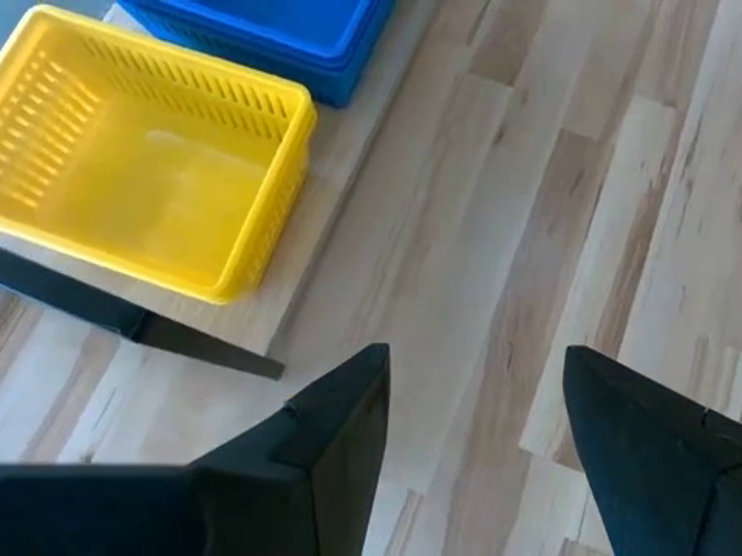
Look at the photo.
the yellow basket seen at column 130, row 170 camera depth: 310 millimetres
L/R offset from the gripper to the yellow basket: Left 205 millimetres
